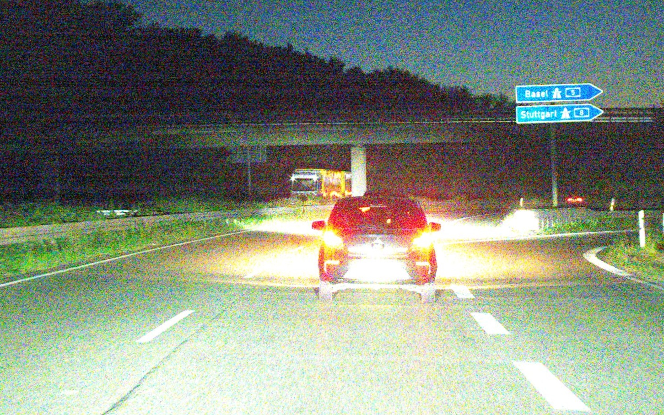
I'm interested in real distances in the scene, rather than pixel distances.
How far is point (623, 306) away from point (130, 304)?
6.76 m

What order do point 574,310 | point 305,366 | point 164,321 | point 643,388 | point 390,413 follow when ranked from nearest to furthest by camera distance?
point 390,413, point 643,388, point 305,366, point 164,321, point 574,310

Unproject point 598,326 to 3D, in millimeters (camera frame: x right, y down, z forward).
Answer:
(3116, 1389, 18281)

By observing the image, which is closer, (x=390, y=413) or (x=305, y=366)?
(x=390, y=413)

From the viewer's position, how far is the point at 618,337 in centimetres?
1688

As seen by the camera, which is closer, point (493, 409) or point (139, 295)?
point (493, 409)

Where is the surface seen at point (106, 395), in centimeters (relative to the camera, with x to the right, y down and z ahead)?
(-167, 138, 1159)

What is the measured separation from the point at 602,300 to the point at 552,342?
652 cm

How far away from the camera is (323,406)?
440 inches

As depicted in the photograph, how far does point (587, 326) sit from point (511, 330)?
3.93 feet

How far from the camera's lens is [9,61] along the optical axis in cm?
7396

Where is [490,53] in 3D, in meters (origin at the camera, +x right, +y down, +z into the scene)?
(6.87, -6.65, 67.91)

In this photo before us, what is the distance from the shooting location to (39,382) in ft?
40.5

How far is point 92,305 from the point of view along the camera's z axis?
20297mm

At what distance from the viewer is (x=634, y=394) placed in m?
12.2

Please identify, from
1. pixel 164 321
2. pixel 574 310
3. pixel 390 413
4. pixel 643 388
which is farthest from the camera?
pixel 574 310

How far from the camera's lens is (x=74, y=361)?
13.8 meters

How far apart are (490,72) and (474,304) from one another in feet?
154

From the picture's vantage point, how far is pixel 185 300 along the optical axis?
848 inches

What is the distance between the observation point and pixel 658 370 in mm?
13729

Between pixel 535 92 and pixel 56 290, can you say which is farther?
pixel 535 92

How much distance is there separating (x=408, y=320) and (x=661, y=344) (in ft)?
11.6

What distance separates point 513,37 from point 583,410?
57.5 metres
